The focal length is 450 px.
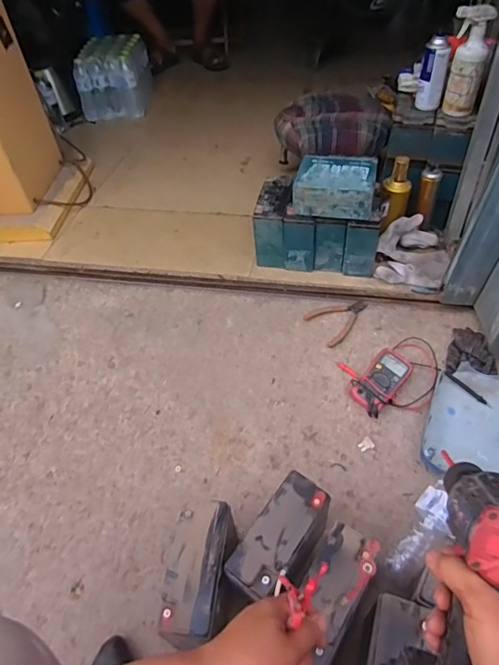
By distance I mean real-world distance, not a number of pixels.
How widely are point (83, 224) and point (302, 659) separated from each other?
1.30 m

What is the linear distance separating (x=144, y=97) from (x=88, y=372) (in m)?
1.50

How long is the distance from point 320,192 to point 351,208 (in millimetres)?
78

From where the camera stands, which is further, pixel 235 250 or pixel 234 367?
pixel 235 250

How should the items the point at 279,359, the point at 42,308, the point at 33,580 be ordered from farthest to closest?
1. the point at 42,308
2. the point at 279,359
3. the point at 33,580

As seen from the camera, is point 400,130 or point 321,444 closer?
point 321,444

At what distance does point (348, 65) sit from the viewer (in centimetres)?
222.6

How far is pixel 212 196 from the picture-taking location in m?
1.47

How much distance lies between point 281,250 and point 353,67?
159.5 cm

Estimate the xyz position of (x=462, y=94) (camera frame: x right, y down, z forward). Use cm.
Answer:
(49.7, -55.5, 105.1)

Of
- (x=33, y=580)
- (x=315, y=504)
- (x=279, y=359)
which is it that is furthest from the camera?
(x=279, y=359)

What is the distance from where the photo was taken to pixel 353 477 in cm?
87.3

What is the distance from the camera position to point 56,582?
80.0 cm

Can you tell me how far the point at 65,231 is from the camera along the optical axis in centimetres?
136.7

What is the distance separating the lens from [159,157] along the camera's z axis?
1.68 meters

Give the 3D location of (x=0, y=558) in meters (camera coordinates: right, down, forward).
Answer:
(-0.452, 0.411, 0.836)

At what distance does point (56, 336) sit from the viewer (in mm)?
1129

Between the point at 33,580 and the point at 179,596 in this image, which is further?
the point at 33,580

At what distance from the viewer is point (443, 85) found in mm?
1077

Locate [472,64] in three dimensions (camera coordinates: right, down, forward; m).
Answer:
(0.500, -0.601, 1.012)

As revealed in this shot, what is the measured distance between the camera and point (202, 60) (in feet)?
7.66

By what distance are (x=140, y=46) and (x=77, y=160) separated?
0.76 metres

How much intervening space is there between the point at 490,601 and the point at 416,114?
1.10 metres
